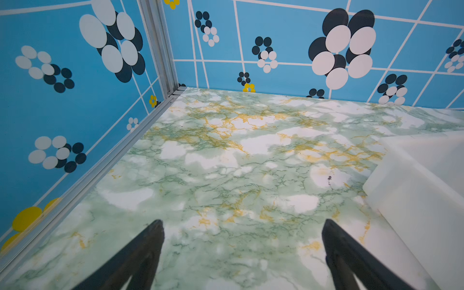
Can you tell me the distance from the gripper's fingers to the white bin seen at [413, 187]? Tell me briefly. Answer: That's about 180 mm.
